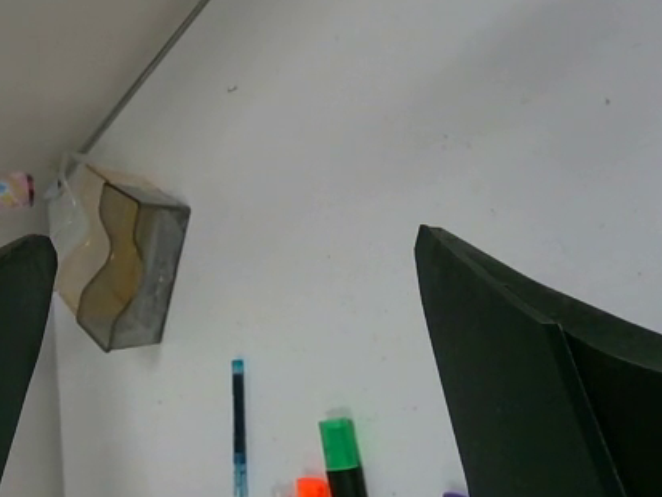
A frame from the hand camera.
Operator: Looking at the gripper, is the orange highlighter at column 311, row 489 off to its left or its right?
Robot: right
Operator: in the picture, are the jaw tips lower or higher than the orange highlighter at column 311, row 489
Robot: higher
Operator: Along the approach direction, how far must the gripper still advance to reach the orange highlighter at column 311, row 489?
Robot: around 2.8 cm
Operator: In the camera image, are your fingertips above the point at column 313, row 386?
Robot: yes
